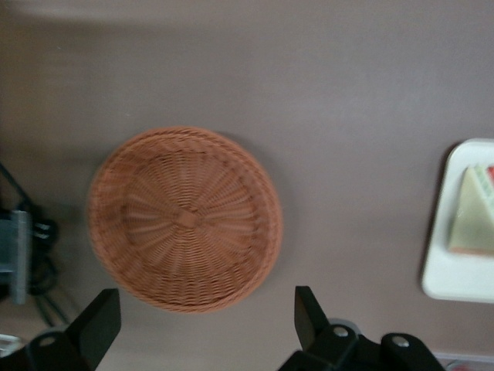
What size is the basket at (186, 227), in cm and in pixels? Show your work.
True span ≈ 29.0 cm
Opposite edges: (89, 219), (281, 219)
Apparent span = 281 − 89 = 192 px
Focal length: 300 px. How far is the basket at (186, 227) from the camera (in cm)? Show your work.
Depth = focal length × true span / apparent span = 300 × 29.0 / 192 = 45.3 cm
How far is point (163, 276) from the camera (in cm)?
50.4
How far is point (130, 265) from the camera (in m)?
0.49
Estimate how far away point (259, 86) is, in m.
0.45
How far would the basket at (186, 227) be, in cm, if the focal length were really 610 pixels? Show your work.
Depth = focal length × true span / apparent span = 610 × 29.0 / 192 = 92.1 cm
